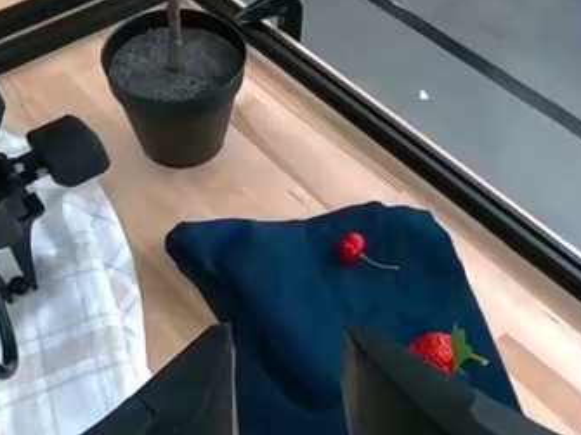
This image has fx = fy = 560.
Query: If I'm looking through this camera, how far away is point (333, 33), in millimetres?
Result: About 2071 mm from the camera.
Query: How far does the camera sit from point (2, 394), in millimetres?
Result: The depth is 355 mm.
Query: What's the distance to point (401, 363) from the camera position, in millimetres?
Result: Around 86 mm.
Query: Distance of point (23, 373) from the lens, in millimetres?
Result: About 363 mm from the camera.
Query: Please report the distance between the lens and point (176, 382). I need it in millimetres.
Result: It's about 76 mm away.
